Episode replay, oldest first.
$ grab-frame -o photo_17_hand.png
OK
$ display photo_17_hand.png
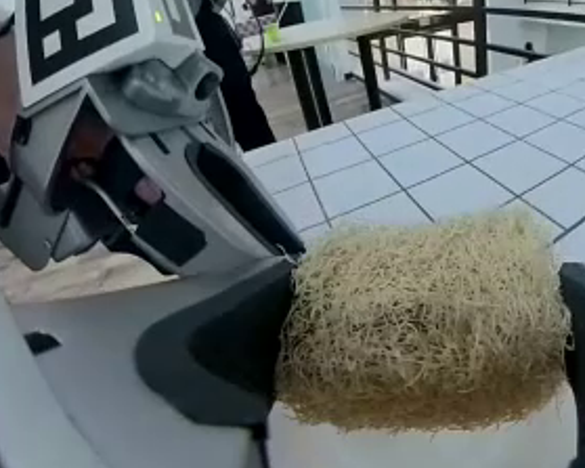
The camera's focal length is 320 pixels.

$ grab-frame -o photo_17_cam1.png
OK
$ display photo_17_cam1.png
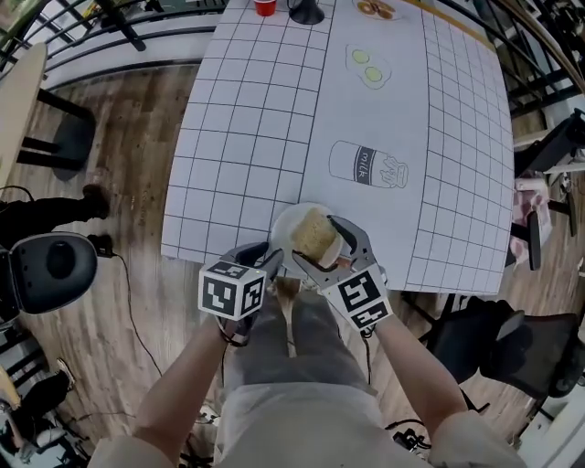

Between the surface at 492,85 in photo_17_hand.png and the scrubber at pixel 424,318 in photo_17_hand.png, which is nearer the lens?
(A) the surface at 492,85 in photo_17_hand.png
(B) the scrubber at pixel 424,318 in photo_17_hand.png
B

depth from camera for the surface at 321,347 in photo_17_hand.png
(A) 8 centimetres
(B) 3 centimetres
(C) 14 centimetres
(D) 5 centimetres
A

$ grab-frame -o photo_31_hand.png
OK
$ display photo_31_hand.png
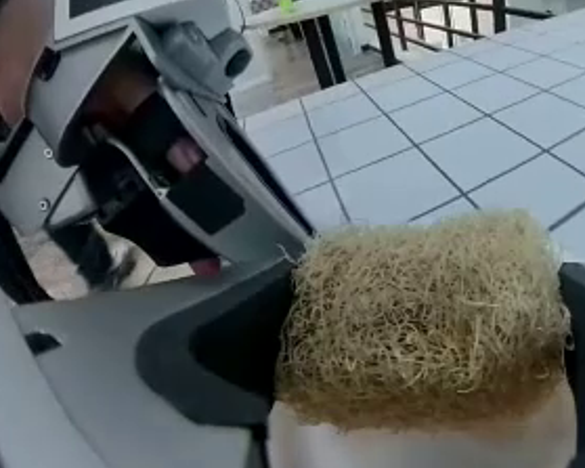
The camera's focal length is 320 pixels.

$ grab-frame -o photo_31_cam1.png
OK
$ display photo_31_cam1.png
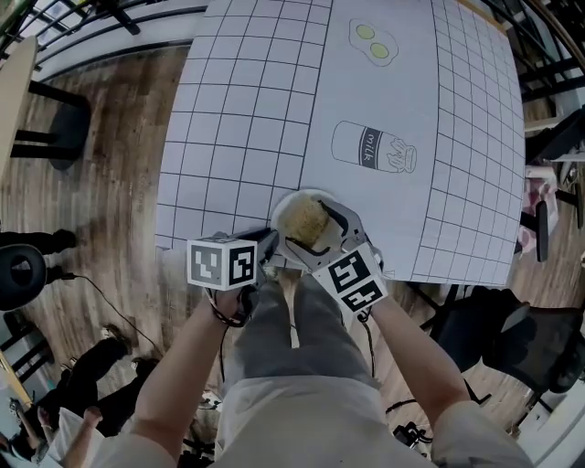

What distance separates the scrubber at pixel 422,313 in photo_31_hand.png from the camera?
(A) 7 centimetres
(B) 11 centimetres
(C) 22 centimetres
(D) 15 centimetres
A

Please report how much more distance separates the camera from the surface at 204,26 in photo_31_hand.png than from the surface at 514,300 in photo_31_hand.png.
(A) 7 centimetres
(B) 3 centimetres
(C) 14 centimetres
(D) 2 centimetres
A

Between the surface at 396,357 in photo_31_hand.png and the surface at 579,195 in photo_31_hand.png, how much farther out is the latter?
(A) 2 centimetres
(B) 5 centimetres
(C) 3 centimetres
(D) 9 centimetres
B

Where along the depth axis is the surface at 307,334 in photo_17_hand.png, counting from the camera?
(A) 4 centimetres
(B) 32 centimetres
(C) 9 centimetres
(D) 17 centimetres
C

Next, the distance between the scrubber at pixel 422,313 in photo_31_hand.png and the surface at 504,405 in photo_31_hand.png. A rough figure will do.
3 centimetres.

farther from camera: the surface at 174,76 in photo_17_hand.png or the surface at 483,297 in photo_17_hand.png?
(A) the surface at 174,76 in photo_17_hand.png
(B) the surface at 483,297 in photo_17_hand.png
A

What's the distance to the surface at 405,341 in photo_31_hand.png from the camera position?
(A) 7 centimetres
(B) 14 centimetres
A

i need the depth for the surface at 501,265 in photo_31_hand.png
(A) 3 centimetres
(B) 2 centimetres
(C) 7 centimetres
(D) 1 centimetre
C

